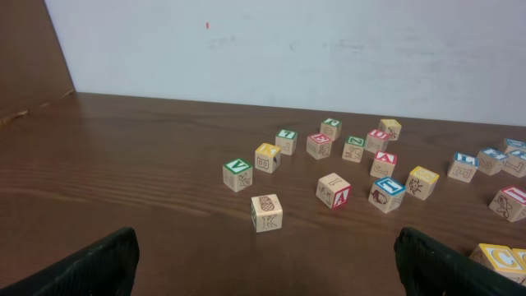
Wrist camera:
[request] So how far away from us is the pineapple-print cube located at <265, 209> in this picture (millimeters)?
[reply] It's 295 millimeters away.
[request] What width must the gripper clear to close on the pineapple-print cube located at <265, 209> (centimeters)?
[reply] About 3.3 centimeters, judging by the image.
